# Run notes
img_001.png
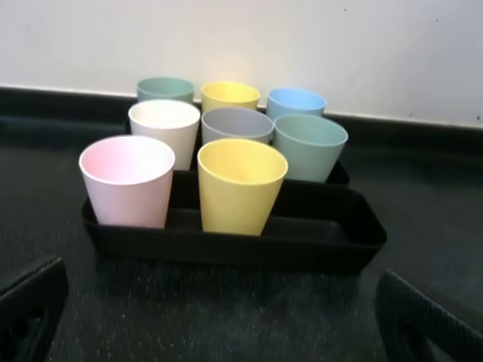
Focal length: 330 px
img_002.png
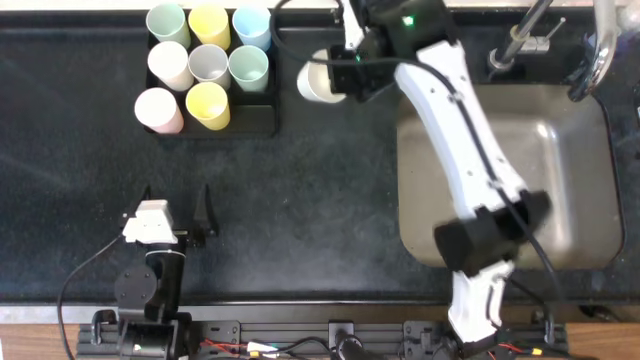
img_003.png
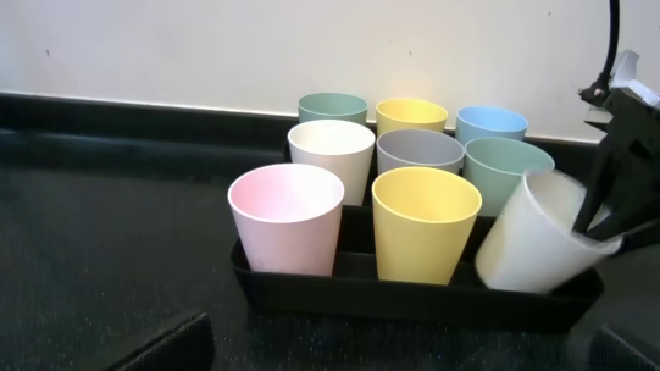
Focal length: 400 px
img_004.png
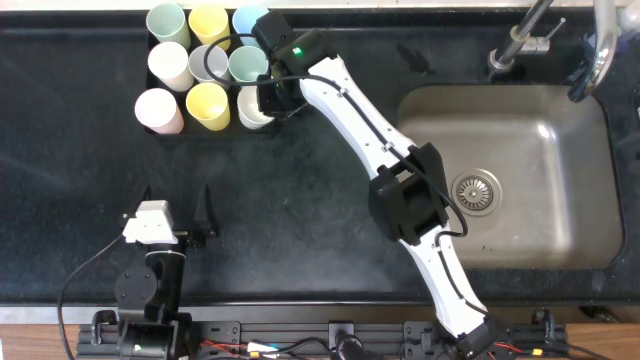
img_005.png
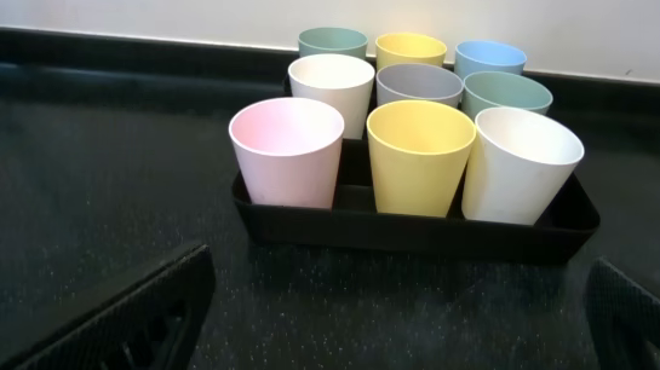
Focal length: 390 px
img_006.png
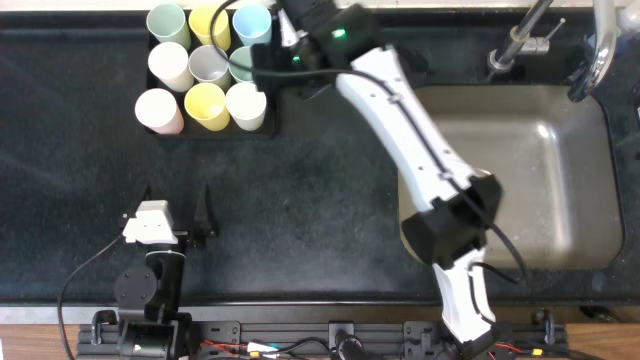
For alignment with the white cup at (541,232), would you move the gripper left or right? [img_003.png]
right

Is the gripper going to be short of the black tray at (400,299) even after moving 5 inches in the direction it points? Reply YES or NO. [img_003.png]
YES

